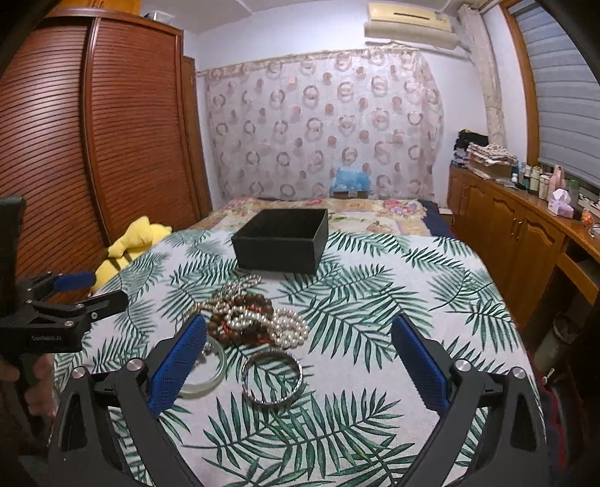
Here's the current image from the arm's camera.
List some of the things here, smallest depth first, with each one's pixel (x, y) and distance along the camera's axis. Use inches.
- silver bangle: [188, 390]; 7.1 in
- silver bangle: [270, 352]; 8.6 in
- white pearl necklace: [247, 317]; 9.6 in
- white pearl necklace: [287, 329]; 9.8 in
- black box: [293, 240]; 12.3 in
- yellow plush toy: [141, 235]; 27.0 in
- folded clothes stack: [465, 137]; 56.7 in
- tissue pack: [345, 180]; 81.4 in

